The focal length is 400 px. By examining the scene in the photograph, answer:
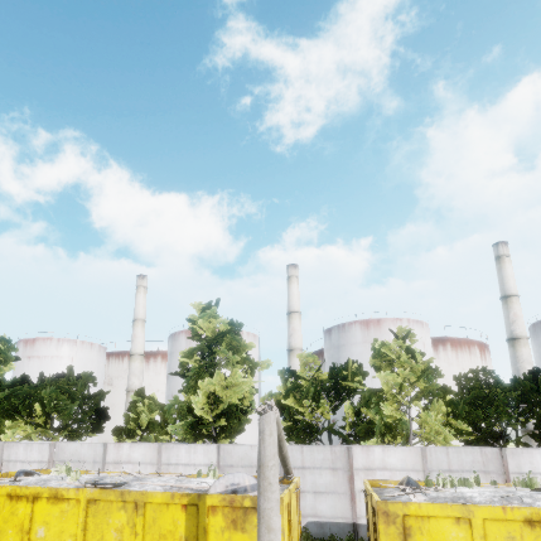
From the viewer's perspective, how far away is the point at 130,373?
163 ft

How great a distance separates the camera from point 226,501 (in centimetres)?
1001

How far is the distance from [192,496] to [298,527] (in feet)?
14.8

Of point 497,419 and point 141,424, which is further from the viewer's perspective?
point 141,424

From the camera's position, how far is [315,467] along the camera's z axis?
16.5 meters

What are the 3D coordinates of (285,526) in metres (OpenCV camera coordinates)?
(0.40, 7.03, 10.23)

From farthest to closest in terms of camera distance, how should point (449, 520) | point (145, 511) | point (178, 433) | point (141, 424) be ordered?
1. point (141, 424)
2. point (178, 433)
3. point (145, 511)
4. point (449, 520)

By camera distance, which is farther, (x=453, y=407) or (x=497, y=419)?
(x=497, y=419)

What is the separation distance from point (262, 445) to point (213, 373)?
1201 cm

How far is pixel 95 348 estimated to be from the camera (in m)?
58.0

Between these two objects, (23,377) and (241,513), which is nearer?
(241,513)

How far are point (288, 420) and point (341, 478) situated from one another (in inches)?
249

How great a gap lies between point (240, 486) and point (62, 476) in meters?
6.92

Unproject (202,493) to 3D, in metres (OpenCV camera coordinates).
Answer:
(-1.87, 6.14, 10.16)

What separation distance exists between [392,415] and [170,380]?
3737 centimetres

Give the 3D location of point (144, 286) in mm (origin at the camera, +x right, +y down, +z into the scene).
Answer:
(-17724, 2684, 54832)

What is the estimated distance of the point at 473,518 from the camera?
30.2ft

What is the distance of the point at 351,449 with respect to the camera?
1652 centimetres

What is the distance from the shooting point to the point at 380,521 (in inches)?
370

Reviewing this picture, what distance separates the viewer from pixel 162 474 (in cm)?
1382

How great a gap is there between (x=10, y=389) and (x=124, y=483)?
1509 cm

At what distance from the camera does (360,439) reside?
20.7m

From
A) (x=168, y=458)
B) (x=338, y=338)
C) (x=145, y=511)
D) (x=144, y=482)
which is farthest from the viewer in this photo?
(x=338, y=338)
